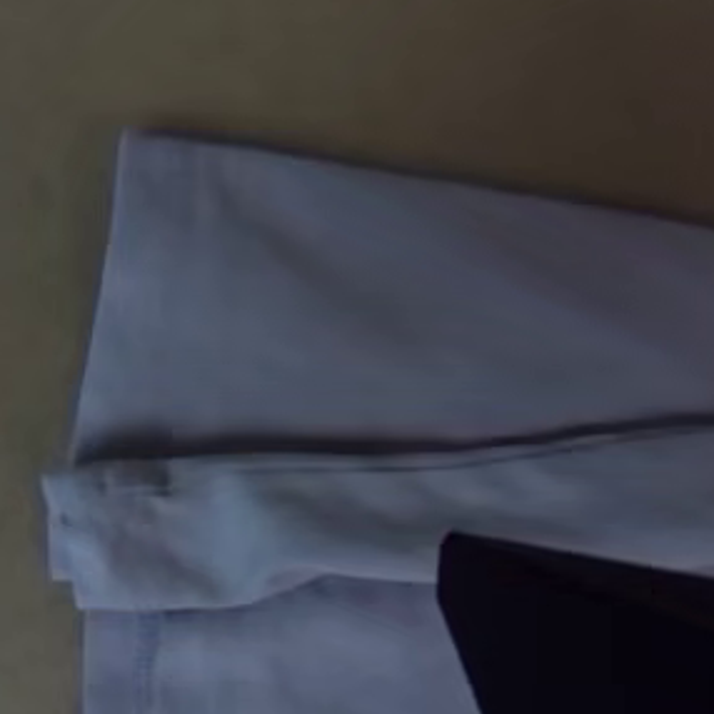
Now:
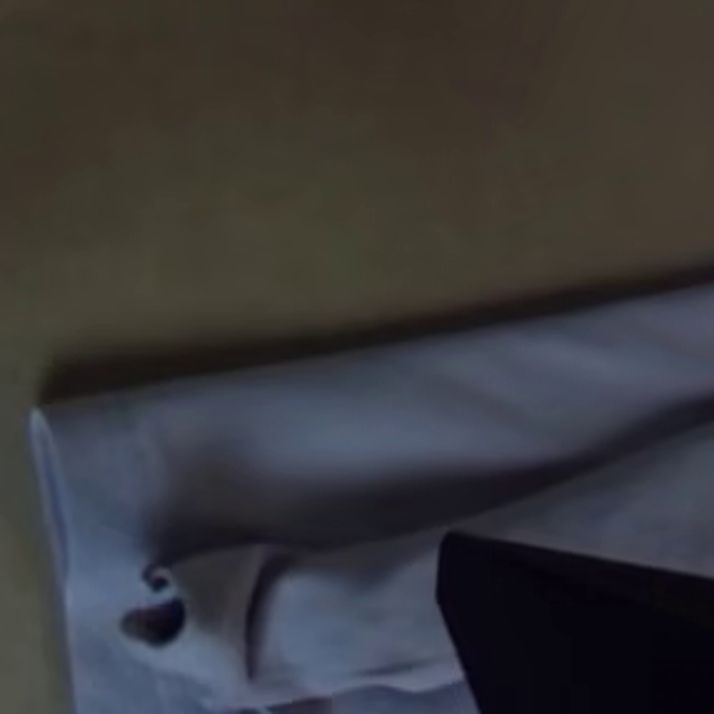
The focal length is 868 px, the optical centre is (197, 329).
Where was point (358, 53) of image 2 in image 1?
out of view
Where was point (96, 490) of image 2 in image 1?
[159, 224]
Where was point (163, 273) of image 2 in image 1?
[257, 95]
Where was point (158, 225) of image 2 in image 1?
[261, 64]
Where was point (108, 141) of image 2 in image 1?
[235, 3]
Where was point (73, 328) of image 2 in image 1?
[175, 114]
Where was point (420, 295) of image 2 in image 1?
[481, 169]
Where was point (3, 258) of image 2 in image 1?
[134, 58]
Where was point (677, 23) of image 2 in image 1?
out of view
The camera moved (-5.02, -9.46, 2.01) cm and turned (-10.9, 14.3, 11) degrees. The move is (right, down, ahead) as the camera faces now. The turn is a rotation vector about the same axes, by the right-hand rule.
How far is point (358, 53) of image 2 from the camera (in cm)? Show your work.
In image 1: out of view, so can't triangulate
Estimated depth ≈ 23.0 cm
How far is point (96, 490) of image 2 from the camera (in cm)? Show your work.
In image 1: (159, 224)
Lens distortion: small
Without the rotation = (159, 224) rotated by (10.9, -14.3, -11) degrees = (-110, 74)
Parallax in y = 74 − 490 = -416 px
Pixels from centre = 74 − 329 = -255 px
Depth = (focal length × move down − pixels from centre × move ahead) ÷ parallax = (868 × (-9.46) − (-255) × 2.01) ÷ (-416) = (-8211.28 − (-512.55)) ÷ (-416) = -7698.73 ÷ (-416) = 18.5 cm
